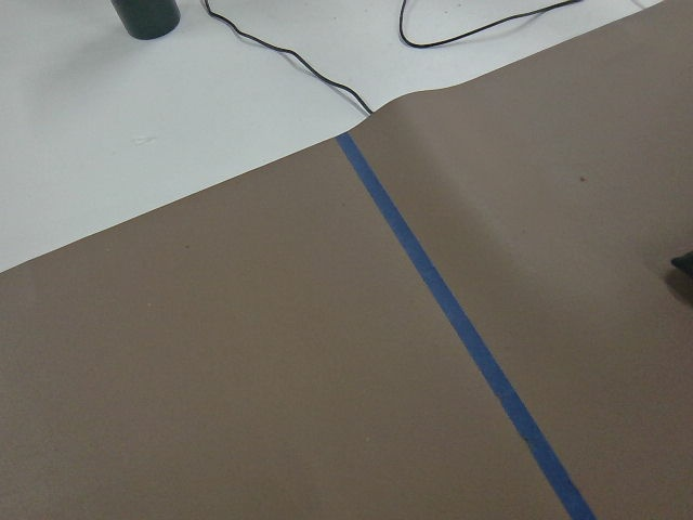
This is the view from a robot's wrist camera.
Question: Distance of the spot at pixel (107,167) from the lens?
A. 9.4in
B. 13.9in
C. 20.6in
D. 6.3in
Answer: C

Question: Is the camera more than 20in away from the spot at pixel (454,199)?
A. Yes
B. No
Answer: B

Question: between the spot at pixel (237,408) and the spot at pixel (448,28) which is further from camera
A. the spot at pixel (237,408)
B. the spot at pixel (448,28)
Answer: B

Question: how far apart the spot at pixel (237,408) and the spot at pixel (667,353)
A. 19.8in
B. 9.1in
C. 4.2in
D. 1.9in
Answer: B

